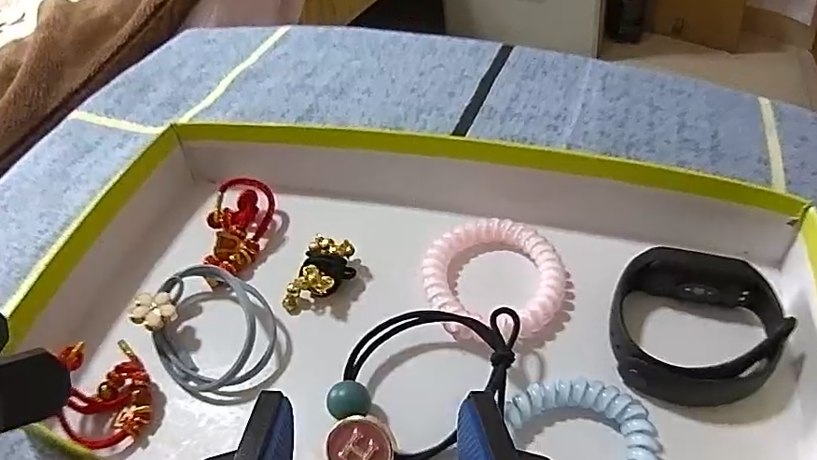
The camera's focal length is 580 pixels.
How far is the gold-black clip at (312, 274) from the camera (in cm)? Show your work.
True size ≈ 3.1 cm
Edges: (283, 296), (352, 245)
Size in pixels = √((352 − 283)² + (296 − 245)²) = 86 px
Depth = focal length × true size ÷ size in pixels = 580 × 3.1 ÷ 86 = 20.9 cm
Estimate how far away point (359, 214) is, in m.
0.24
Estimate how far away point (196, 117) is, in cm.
31.4
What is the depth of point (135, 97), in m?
0.34
